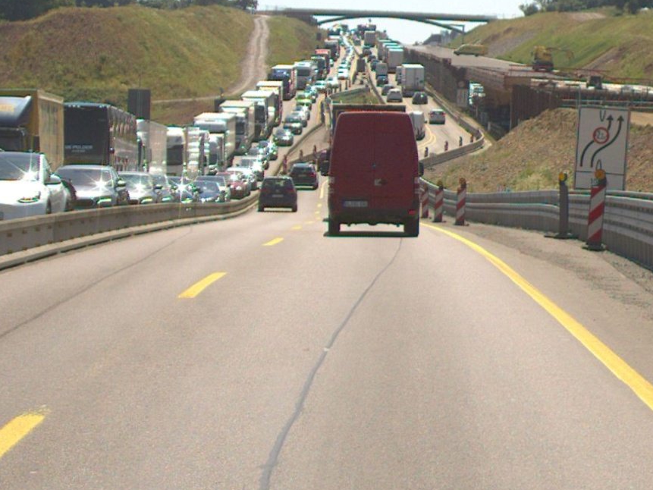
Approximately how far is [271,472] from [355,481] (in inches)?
22.6

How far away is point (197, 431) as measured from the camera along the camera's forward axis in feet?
46.0

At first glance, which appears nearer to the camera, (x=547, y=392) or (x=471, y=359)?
(x=547, y=392)

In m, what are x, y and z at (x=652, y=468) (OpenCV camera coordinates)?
(1.60, 1.09, 12.79)

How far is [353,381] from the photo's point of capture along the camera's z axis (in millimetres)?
17058

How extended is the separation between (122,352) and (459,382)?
321 centimetres

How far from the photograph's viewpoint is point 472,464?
12.7 meters

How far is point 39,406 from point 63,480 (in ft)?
10.7

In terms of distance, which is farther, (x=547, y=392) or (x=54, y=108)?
(x=54, y=108)

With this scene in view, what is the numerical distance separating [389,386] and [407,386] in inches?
4.5

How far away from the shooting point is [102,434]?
13841 millimetres

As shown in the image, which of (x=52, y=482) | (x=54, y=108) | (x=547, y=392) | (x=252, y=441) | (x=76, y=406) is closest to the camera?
(x=52, y=482)

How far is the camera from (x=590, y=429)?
14443 millimetres

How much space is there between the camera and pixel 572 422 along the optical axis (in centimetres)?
1494

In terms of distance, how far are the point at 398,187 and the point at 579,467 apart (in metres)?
41.4

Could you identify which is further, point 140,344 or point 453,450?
point 140,344

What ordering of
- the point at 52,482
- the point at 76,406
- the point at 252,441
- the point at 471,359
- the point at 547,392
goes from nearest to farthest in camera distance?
1. the point at 52,482
2. the point at 252,441
3. the point at 76,406
4. the point at 547,392
5. the point at 471,359

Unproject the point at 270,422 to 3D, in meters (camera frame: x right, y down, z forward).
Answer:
(-0.31, 0.99, 14.57)

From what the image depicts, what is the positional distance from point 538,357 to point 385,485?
7.87 m

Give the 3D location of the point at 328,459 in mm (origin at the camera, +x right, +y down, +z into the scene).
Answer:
(7, 1049, 12864)

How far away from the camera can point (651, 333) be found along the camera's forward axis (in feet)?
73.8

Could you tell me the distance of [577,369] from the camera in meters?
18.6

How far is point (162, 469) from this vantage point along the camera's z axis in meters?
12.4
